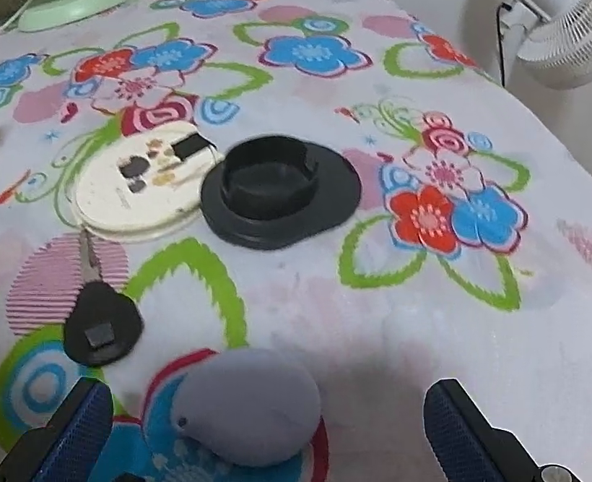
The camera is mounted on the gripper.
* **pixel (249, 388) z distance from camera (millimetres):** 128
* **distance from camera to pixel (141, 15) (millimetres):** 406
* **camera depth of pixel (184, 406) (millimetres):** 123
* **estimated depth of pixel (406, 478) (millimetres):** 116
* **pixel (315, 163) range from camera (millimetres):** 185
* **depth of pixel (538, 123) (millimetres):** 253
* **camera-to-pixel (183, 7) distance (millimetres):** 414
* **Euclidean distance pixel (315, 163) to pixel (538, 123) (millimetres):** 171
